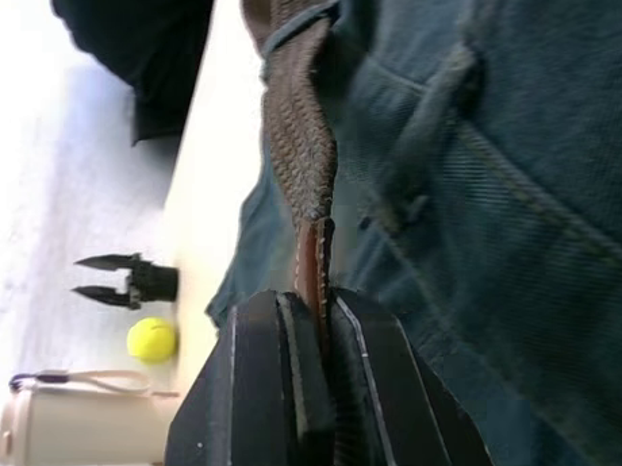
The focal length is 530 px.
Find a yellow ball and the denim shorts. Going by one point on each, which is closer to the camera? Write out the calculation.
Yellow ball: pixel (152, 339), depth ≈ 70.8 cm
Denim shorts: pixel (536, 183), depth ≈ 12.3 cm
Depths: 12.3 < 70.8
Answer: denim shorts
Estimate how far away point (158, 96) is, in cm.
93.4
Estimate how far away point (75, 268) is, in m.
0.821
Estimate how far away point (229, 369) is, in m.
0.069
